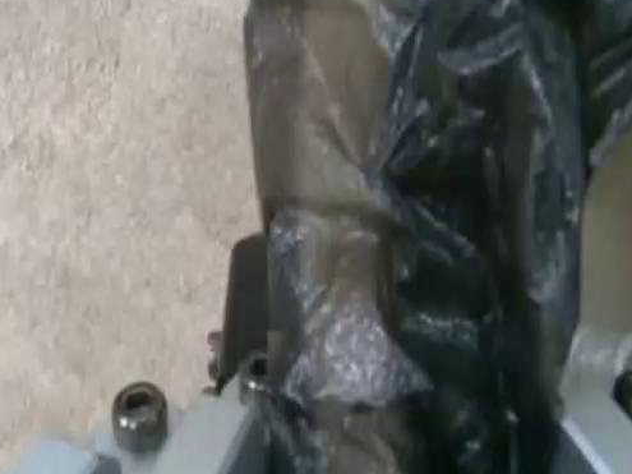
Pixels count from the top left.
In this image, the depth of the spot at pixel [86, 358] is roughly 29.2 centimeters.
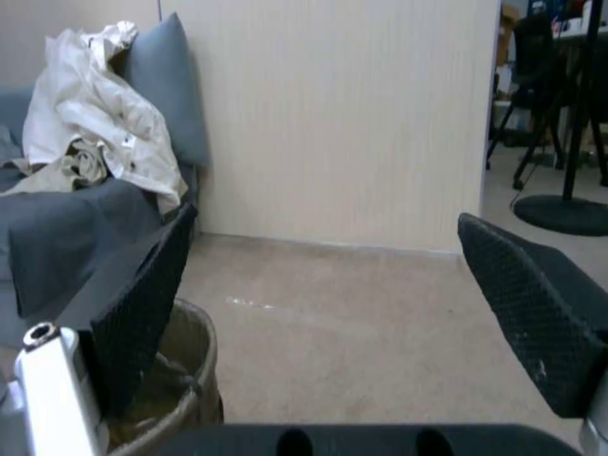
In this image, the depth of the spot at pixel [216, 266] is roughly 121.2 centimeters.
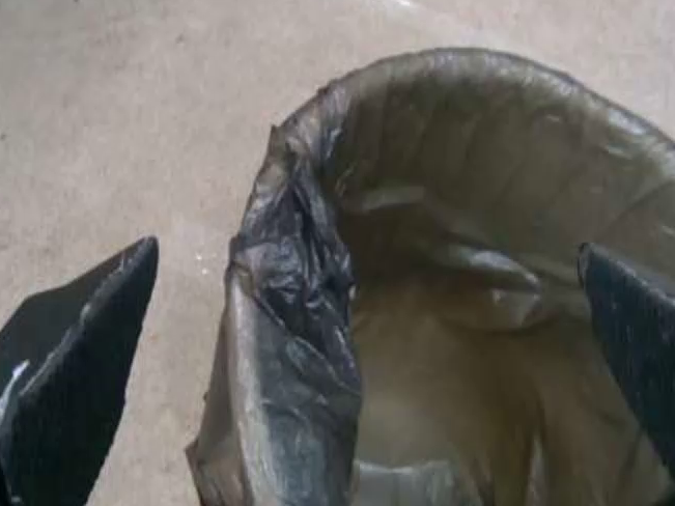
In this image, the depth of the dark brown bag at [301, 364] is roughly 16.4 centimeters.
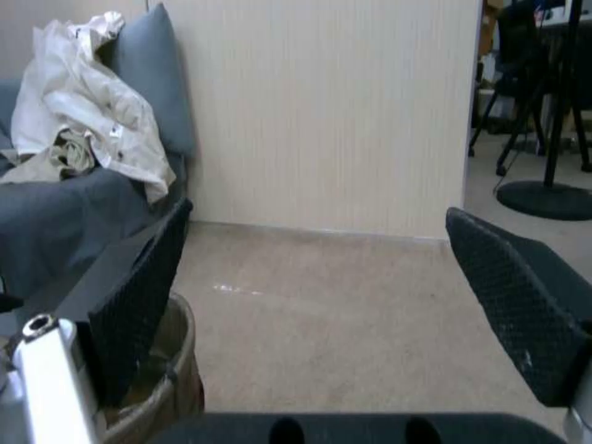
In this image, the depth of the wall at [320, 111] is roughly 119.2 centimeters.
